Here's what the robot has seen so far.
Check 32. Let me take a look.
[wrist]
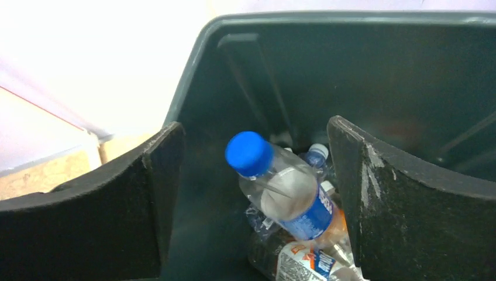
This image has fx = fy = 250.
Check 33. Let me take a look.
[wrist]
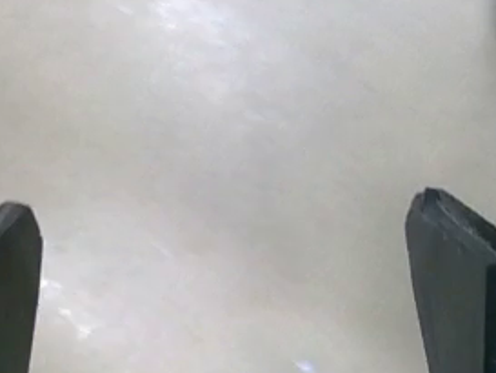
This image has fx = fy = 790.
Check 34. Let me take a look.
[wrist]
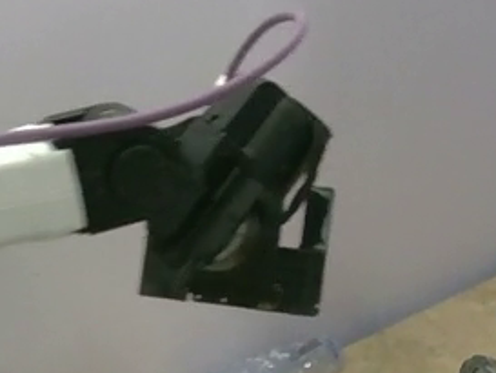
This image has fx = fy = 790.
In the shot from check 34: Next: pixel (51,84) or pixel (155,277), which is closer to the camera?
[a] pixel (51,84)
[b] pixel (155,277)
[b]
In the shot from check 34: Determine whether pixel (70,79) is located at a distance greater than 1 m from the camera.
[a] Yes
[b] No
[b]
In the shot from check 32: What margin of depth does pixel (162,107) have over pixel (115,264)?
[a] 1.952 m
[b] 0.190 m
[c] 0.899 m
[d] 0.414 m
[d]
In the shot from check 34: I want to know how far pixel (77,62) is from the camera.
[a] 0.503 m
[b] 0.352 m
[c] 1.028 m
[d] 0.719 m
[d]
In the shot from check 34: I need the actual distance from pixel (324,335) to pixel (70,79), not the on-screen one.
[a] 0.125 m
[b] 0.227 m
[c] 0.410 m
[c]
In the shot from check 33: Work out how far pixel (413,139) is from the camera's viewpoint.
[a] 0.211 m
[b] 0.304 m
[b]
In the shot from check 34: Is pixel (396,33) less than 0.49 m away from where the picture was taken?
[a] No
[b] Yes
[a]
